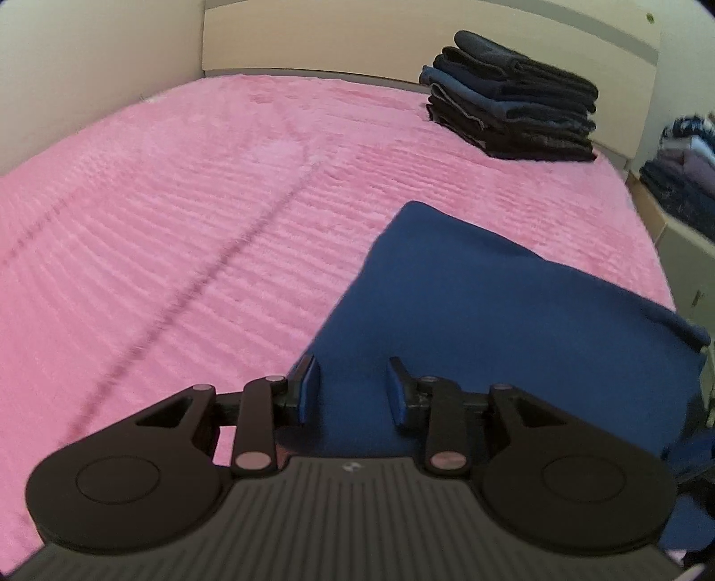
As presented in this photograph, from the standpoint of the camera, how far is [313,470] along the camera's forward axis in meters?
0.06

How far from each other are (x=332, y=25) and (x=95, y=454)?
50.19 inches

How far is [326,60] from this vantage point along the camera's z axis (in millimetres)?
972

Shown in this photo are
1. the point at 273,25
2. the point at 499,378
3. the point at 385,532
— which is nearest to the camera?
the point at 385,532

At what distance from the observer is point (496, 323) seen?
6.73 inches

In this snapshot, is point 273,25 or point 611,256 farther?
point 273,25

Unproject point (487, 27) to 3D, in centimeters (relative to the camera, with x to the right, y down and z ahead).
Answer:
(39.4, -79.3, 69.4)

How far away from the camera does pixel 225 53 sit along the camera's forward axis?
105.4cm

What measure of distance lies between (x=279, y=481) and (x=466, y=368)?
120 millimetres

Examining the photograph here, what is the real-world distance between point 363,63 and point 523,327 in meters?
1.12

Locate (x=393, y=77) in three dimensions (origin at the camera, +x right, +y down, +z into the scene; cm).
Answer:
(12.4, -71.1, 92.8)

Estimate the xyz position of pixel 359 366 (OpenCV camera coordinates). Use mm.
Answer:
(2, 35, 152)

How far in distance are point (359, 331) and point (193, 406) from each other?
9.8 cm

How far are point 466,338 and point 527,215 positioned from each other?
0.24m

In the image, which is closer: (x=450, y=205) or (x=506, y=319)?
(x=506, y=319)

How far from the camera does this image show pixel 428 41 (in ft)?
2.66

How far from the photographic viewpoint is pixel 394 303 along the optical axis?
18.0 centimetres

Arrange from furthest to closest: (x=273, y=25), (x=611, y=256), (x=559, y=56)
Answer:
1. (x=273, y=25)
2. (x=559, y=56)
3. (x=611, y=256)

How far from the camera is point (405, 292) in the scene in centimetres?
18.6

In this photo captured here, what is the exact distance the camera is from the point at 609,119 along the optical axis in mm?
639

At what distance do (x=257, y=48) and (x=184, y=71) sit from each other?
1.110 ft

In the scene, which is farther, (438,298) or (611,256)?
(611,256)

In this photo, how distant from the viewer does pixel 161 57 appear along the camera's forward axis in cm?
89.4
